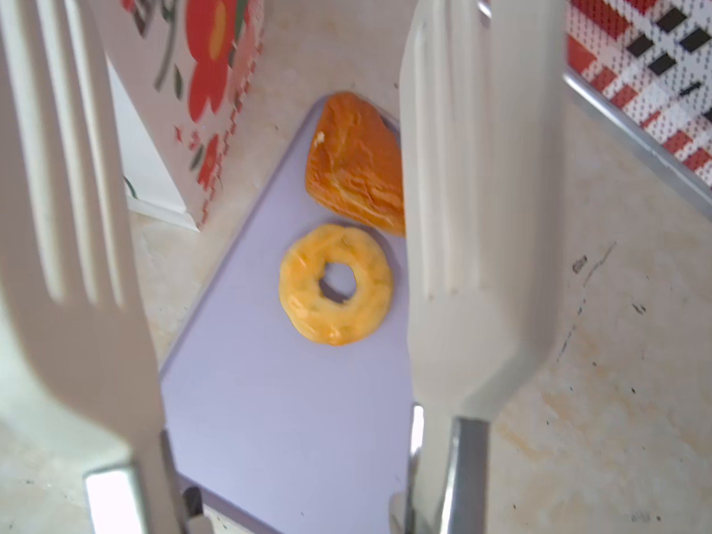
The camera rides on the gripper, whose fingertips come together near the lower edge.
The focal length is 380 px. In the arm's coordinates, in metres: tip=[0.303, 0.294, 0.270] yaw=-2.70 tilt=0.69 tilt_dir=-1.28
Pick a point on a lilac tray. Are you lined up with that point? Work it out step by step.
Lilac tray: pixel (287, 412)
Where the gripper would land, going straight down: (270, 415)
Gap right in the image ~ 0.016 m
Gap up in the image ~ 0.003 m
Image right, in the arm's axes = (cos(yaw), sin(yaw)) = (cos(-2.70), sin(-2.70)) = (-0.904, -0.427)
Image up, in the arm's axes = (-sin(yaw), cos(yaw)) = (0.427, -0.904)
Move = gap right * image right + gap up * image up = 0.016 * (-0.904, -0.427) + 0.003 * (0.427, -0.904) = (-0.013, -0.010) m
New position = tip + move = (0.303, 0.294) + (-0.013, -0.010) = (0.290, 0.284) m
Distance to move = sqrt((-0.013)**2 + (-0.010)**2) = 0.016 m
Lined up (within 0.02 m)? 0.016 < 0.02, so yes
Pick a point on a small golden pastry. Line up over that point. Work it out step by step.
Small golden pastry: pixel (328, 322)
Where the gripper would land, going straight down: (270, 415)
Gap right in the image ~ 0.048 m
Gap up in the image ~ 0.074 m
Image right, in the arm's axes = (cos(yaw), sin(yaw)) = (cos(-2.70), sin(-2.70)) = (-0.904, -0.427)
Image up, in the arm's axes = (-sin(yaw), cos(yaw)) = (0.427, -0.904)
Move = gap right * image right + gap up * image up = 0.048 * (-0.904, -0.427) + 0.074 * (0.427, -0.904) = (-0.012, -0.087) m
New position = tip + move = (0.303, 0.294) + (-0.012, -0.087) = (0.291, 0.207) m
Distance to move = sqrt((-0.012)**2 + (-0.087)**2) = 0.088 m
Lined up before the move (within 0.02 m)? 0.088 >= 0.02, so no
